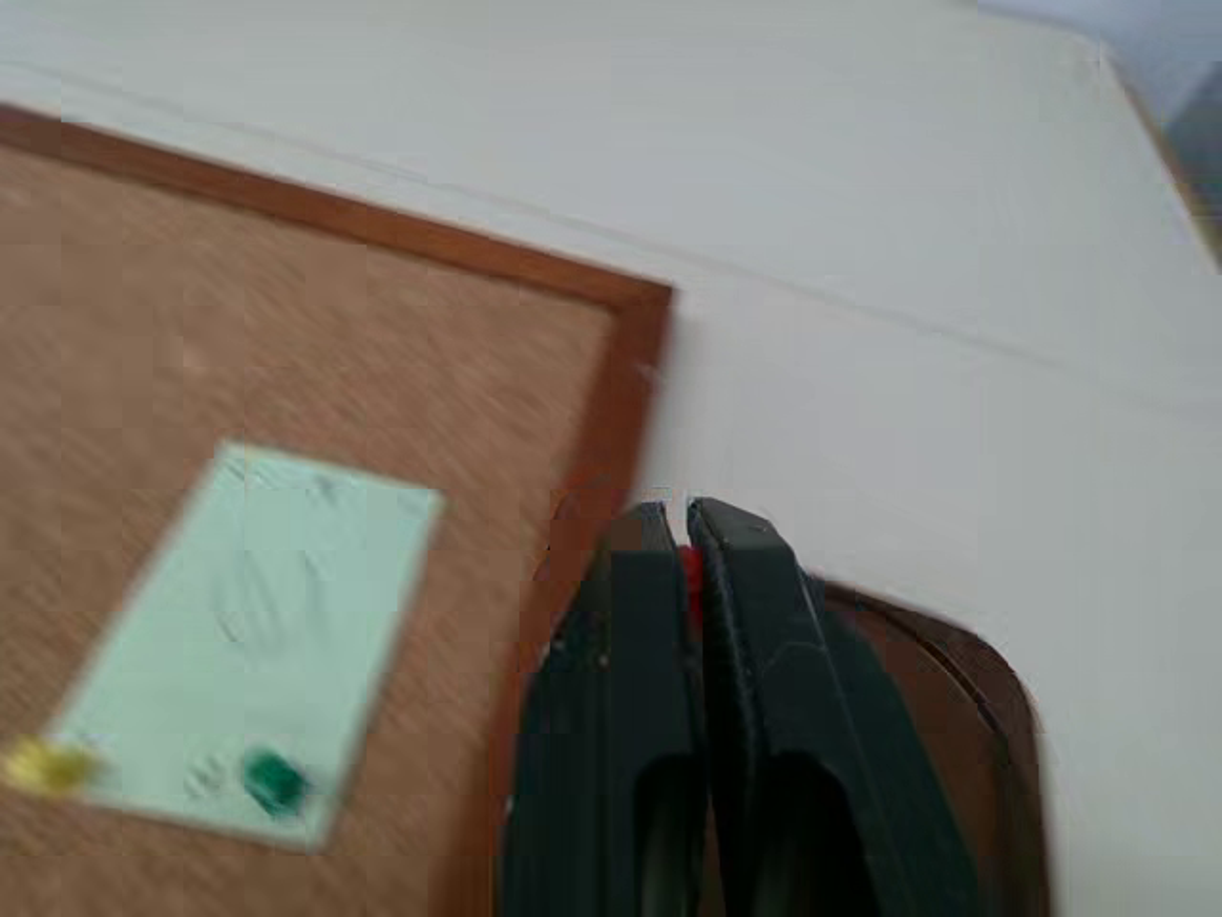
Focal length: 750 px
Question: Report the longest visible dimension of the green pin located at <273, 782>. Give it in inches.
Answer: My estimate is 0.5 inches.

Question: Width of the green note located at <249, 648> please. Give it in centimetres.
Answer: Around 5.2 centimetres, I'd say.

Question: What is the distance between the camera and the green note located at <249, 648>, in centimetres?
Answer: Close to 14.4 centimetres.

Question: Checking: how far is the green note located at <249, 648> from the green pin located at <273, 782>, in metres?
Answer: Roughly 0.027 metres in a straight line.

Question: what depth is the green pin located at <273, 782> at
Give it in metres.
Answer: I'd say 0.129 metres.

